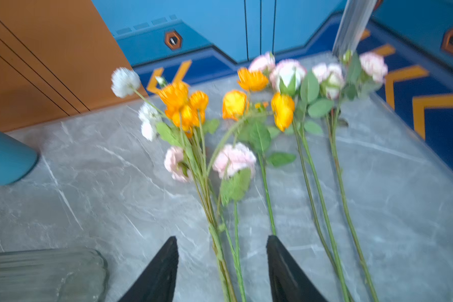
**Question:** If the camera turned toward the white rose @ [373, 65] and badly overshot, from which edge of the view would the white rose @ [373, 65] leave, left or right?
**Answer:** Left.

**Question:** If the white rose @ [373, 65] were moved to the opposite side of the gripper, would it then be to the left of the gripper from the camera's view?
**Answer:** Yes.

